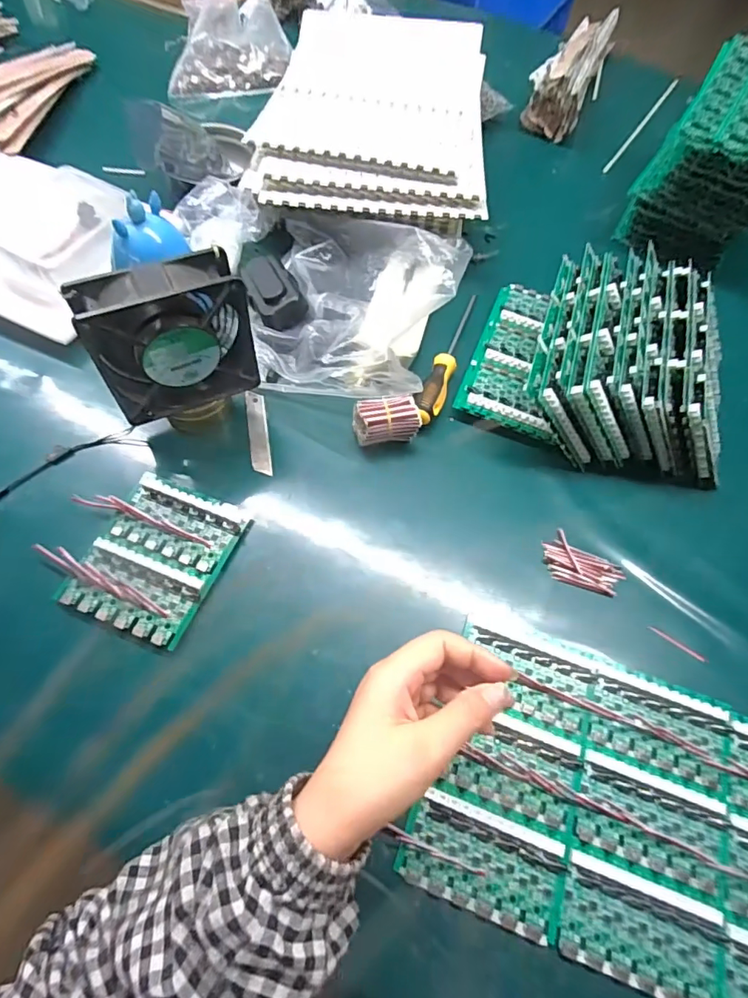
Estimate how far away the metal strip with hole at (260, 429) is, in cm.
49.1
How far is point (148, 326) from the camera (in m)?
0.388
